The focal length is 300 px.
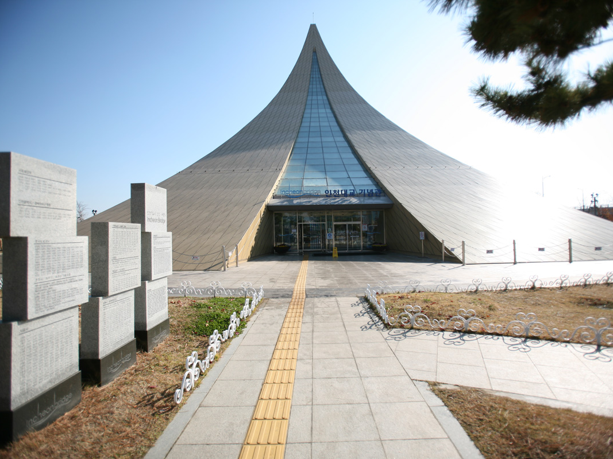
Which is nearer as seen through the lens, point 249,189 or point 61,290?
point 61,290

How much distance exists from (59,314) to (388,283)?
7998 millimetres

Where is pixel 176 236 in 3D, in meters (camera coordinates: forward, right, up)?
(15.31, -6.43, -0.35)

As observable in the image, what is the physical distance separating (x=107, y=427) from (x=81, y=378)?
124 centimetres

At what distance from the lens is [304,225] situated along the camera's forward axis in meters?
20.9

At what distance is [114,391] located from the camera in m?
3.55

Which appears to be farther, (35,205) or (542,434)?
(35,205)

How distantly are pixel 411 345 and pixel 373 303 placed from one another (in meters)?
2.14

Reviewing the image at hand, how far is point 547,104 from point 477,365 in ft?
10.3

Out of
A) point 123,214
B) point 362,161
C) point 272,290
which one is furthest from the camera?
point 362,161

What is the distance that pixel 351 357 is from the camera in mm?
4267

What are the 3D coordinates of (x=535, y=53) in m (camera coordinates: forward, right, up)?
(2.46, 1.90, 1.46)

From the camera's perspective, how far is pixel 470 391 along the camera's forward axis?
3.20m

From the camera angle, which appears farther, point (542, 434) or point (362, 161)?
point (362, 161)

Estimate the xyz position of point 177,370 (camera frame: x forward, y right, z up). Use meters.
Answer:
(4.07, -1.70, -1.86)

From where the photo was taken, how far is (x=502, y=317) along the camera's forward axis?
555 centimetres

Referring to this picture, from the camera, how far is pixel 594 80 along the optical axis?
2.26 meters

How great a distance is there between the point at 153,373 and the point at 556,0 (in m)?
5.30

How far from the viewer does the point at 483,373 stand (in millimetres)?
3636

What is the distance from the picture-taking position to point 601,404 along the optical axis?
2.84 metres

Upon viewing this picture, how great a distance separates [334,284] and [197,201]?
12058 mm

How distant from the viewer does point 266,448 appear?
8.13ft

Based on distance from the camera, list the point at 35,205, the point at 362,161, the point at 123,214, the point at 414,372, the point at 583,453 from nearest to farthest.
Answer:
the point at 583,453 → the point at 35,205 → the point at 414,372 → the point at 123,214 → the point at 362,161
